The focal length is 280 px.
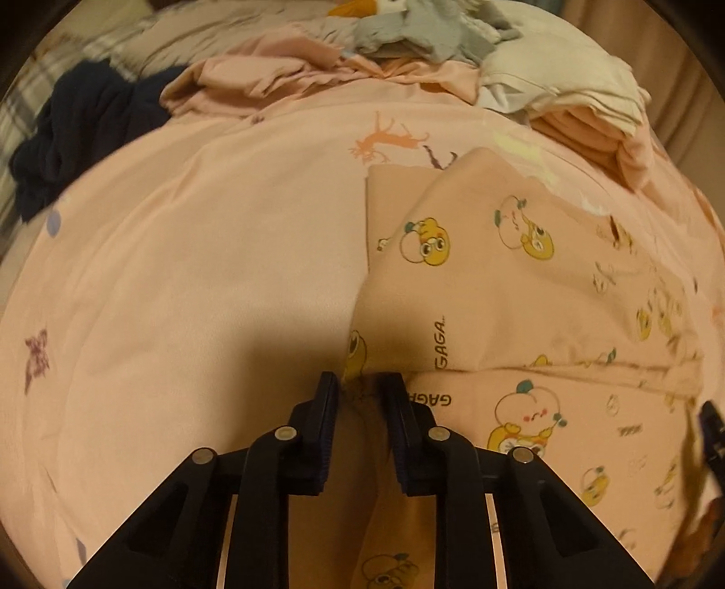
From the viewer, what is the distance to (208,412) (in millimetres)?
103

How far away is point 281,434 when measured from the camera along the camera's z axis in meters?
0.076

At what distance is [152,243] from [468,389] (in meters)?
0.197

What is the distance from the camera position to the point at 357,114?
20.7cm

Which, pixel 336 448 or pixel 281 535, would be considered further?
pixel 336 448

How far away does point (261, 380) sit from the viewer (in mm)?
112

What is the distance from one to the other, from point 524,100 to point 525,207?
216 millimetres

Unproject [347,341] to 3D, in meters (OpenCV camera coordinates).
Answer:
(-0.006, 0.014, 0.122)

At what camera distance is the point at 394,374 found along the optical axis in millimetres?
109

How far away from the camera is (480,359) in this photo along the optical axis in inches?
4.45

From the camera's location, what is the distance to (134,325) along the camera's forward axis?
0.378 ft

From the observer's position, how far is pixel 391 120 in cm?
21.3

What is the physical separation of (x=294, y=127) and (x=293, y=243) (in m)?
0.129

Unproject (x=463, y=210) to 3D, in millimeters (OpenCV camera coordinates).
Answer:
(55, -54, 138)

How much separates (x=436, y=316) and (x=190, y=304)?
12.0 cm

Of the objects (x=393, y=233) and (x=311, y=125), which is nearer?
(x=393, y=233)

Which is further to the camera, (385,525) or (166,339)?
(166,339)

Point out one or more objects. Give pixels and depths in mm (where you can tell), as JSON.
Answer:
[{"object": "pink bedsheet", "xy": [204, 272], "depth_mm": 132}, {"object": "dark navy garment", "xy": [77, 131]}, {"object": "small peach garment", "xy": [507, 290], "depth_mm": 126}]
